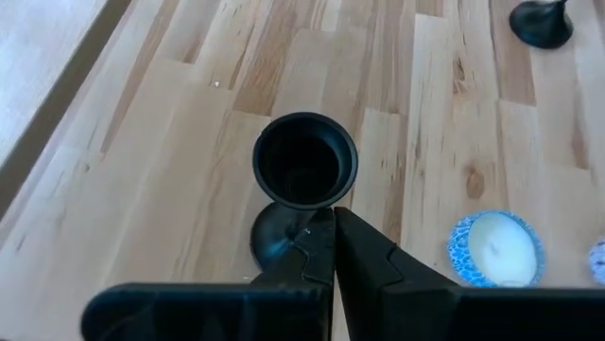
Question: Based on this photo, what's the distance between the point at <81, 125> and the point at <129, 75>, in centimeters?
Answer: Just about 6.6cm.

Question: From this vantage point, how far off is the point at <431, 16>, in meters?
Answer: That's 0.357m.

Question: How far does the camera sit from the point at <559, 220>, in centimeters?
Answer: It's roughly 27.2cm from the lens.

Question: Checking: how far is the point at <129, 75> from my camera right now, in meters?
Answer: Roughly 0.302m.

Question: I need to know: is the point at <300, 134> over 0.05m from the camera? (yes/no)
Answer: Yes

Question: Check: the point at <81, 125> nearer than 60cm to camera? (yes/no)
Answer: Yes

